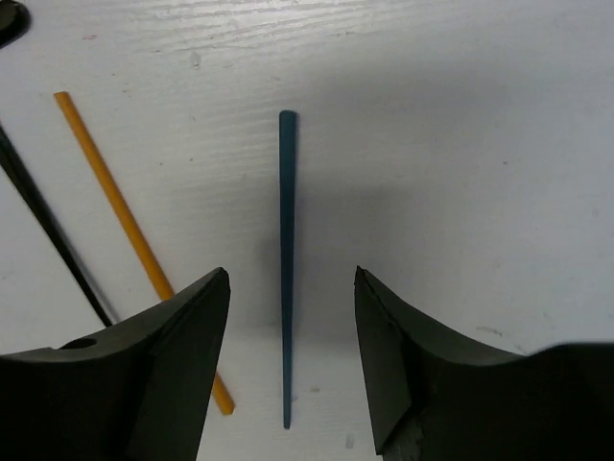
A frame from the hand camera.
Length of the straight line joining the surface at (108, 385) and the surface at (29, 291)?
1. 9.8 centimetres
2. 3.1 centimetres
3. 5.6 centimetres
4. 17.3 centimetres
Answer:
4.
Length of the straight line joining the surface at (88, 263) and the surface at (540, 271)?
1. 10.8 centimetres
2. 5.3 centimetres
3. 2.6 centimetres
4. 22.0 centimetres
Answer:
4.
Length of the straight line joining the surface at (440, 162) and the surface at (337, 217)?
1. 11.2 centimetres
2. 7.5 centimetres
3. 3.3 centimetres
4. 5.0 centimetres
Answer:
4.
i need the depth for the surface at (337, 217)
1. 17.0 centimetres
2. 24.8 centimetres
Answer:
1.
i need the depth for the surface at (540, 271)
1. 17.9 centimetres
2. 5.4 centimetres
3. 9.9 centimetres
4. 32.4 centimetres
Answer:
1.
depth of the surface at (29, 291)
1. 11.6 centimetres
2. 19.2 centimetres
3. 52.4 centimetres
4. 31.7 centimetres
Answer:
2.
